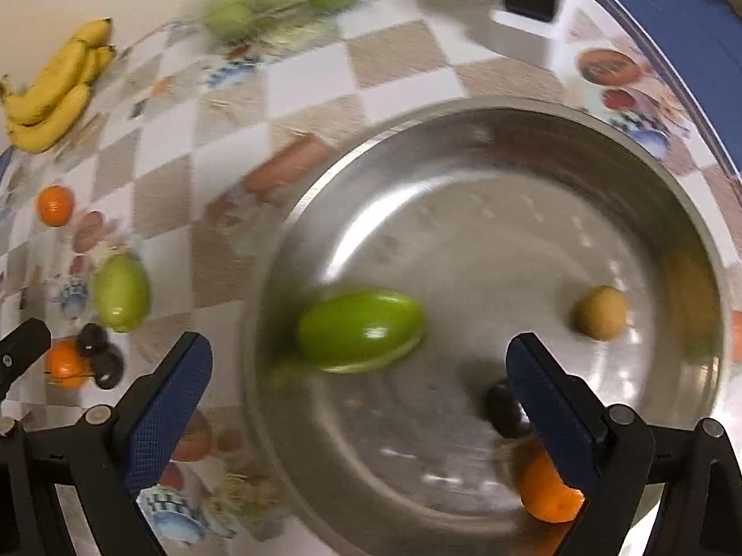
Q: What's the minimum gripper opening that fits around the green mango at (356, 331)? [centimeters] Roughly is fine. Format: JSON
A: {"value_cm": 4}
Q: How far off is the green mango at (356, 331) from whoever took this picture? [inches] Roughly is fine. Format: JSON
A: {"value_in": 6}
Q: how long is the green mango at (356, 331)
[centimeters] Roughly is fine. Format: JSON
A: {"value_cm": 6}
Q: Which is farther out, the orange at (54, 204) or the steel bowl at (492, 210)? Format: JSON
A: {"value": "orange"}
